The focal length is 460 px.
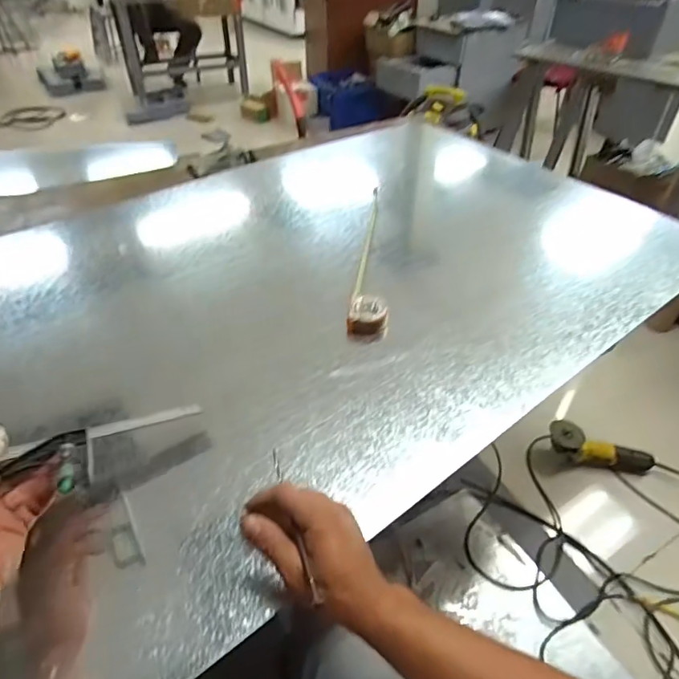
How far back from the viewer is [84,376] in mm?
618

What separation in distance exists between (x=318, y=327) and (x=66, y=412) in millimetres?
349

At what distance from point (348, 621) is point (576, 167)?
2.446m

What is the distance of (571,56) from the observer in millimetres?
1485

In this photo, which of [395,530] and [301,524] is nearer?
[301,524]

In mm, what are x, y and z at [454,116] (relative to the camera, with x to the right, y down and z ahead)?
(540, -1044, 2165)

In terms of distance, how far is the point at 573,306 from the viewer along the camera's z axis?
0.702m

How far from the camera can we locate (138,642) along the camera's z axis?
0.486 meters

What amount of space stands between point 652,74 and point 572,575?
60.59 inches

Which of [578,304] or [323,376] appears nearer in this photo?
[323,376]

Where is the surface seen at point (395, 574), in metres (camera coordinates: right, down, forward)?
(0.130, 0.548, 1.079)

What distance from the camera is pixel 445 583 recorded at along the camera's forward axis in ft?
3.449

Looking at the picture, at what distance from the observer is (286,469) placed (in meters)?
0.506

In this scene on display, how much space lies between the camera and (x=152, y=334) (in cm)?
68.4

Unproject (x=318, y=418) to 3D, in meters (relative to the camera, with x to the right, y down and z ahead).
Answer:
(-0.026, 0.096, 0.559)

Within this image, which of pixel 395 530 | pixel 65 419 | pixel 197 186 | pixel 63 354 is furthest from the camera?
pixel 395 530

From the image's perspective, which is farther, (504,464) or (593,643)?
(504,464)

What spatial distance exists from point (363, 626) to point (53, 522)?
366 millimetres

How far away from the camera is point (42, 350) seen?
645mm

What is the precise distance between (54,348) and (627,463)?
1.390 m

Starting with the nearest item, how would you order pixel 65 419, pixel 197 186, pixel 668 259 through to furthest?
pixel 65 419, pixel 668 259, pixel 197 186

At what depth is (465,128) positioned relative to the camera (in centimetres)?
216.3

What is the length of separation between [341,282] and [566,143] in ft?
6.254
